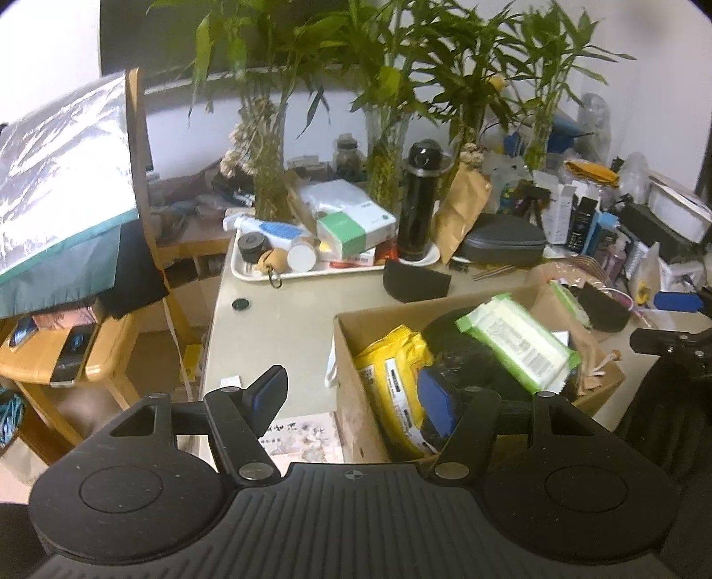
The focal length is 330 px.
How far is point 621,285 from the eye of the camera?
0.639m

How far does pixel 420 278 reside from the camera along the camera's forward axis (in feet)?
1.917

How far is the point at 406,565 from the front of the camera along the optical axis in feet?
0.121

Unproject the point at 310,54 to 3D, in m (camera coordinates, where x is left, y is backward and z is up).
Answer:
(0.085, -0.528, 0.486)

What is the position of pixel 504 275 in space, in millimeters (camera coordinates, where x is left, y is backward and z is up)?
(-332, -668, 46)

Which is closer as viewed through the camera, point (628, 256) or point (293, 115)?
point (628, 256)

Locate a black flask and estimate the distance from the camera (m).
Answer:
[418, 201], 0.607 m

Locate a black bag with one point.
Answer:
[467, 356]

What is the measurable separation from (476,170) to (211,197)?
737 millimetres

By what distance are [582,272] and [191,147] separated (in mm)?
1319

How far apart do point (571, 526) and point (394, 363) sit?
24.1cm

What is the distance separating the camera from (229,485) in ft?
0.183

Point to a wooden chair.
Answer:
[30, 363]

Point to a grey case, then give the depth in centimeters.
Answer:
(503,238), 62.9 centimeters

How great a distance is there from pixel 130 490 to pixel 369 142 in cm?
73.4

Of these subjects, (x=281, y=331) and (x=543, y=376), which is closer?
(x=543, y=376)

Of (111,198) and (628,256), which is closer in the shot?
(111,198)

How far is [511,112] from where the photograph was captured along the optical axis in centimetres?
70.0

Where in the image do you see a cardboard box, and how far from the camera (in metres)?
[345,356], 0.280 metres

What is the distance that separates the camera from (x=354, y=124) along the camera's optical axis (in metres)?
1.090

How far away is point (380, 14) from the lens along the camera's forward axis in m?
0.479

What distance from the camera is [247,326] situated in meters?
0.526

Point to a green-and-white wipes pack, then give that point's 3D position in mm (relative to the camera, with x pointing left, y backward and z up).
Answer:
[516,343], at (-141, -257, -40)
